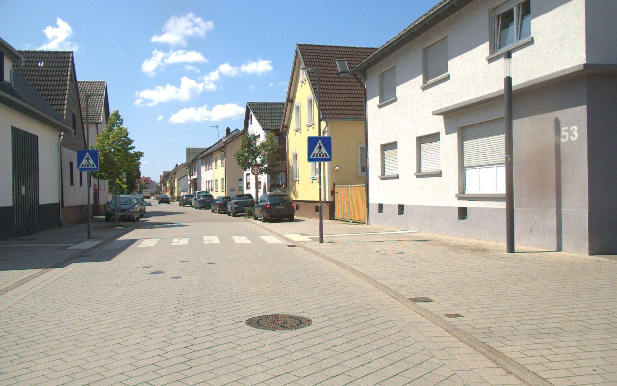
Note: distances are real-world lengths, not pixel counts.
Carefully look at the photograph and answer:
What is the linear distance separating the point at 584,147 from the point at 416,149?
815 cm

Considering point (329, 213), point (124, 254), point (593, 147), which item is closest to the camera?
point (593, 147)

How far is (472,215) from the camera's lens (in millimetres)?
15657

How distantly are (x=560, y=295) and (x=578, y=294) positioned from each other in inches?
10.2

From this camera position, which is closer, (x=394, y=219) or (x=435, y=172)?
(x=435, y=172)

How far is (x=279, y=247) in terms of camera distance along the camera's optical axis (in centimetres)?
1529

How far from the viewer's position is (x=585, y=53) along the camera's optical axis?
11.3 meters

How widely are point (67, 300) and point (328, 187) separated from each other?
69.0ft

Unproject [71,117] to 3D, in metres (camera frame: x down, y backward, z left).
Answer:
(-4.06, -29.90, 13.30)

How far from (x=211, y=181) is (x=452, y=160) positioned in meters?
56.2

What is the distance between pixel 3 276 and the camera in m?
10.5

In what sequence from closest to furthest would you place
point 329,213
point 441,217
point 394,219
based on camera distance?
point 441,217 → point 394,219 → point 329,213

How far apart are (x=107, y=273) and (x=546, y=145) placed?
1014 centimetres

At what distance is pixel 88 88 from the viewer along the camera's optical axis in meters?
46.1

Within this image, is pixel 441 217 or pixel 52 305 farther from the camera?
pixel 441 217

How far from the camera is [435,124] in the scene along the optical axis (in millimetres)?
17778

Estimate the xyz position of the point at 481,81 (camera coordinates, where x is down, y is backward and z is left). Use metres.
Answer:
(-3.01, -15.08, -4.91)

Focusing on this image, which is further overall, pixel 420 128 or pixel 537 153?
pixel 420 128

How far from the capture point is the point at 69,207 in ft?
92.1

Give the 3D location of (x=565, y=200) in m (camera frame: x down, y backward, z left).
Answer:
(0.17, -11.98, -5.80)

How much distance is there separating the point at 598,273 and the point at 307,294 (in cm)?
507

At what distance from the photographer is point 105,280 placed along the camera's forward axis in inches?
386

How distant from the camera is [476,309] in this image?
6894mm
